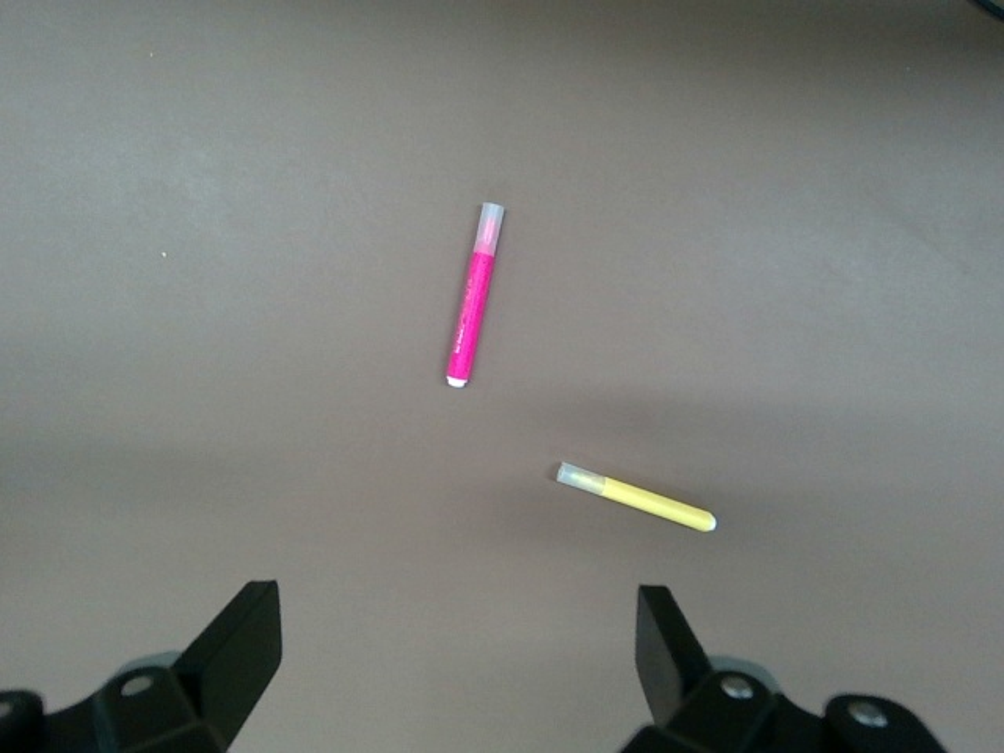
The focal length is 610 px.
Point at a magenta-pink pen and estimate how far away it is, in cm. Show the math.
Pixel: (482, 258)
Edge pixels: (455, 387), (494, 204)
Span in the image = √((494 - 455)² + (387 - 204)²) = 187 px
Actual span ≈ 13.4 cm
Distance = focal length × actual span / span in the image = 610 × 13.4 / 187 = 43.7 cm
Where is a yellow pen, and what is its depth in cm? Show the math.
Pixel: (576, 477)
Edge pixels: (559, 471), (715, 525)
Span in the image = √((715 - 559)² + (525 - 471)²) = 165 px
Actual span ≈ 13.4 cm
Distance = focal length × actual span / span in the image = 610 × 13.4 / 165 = 49.5 cm
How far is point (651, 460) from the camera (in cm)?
47.8
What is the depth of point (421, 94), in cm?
42.6
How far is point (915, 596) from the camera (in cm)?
51.5
